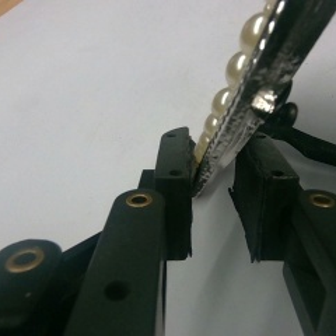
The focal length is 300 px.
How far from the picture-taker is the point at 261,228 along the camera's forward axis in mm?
84

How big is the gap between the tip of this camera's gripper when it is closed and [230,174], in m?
0.042

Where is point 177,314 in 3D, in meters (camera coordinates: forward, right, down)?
(0.118, 0.004, 0.057)

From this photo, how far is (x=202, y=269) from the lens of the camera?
0.412 feet

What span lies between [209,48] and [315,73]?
0.076 m

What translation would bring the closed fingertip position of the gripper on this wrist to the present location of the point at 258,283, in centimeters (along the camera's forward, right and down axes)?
(1.0, 2.1, 5.0)

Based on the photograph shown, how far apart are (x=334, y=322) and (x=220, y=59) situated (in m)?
0.180

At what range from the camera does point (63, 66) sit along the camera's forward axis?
0.240 meters

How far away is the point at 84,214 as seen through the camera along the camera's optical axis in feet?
0.512

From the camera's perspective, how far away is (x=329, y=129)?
0.149 m

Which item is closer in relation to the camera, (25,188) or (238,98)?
(238,98)

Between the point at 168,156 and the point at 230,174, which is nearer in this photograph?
the point at 168,156

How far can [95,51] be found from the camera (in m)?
0.243

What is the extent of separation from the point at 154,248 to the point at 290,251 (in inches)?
1.64

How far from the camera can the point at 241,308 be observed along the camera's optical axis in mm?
113

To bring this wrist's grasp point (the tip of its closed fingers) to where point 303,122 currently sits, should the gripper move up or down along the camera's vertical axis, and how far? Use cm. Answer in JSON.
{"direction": "up", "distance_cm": 2.0}

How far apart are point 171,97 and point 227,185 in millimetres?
76

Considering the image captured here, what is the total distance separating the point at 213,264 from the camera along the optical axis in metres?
0.126

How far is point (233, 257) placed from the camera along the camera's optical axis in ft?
0.411

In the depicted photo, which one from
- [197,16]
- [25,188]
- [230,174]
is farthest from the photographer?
[197,16]

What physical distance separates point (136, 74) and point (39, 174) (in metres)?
0.091

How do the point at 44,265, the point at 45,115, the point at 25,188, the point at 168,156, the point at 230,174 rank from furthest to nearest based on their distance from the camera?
the point at 45,115
the point at 25,188
the point at 230,174
the point at 168,156
the point at 44,265

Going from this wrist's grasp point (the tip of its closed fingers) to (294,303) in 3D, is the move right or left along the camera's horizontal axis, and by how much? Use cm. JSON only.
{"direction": "right", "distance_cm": 1.9}

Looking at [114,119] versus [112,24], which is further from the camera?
[112,24]

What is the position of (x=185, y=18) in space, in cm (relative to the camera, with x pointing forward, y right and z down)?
(24.2, 1.4, -12.0)

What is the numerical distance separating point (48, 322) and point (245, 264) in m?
0.085

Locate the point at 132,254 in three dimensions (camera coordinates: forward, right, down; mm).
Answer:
(61, -7, 17)
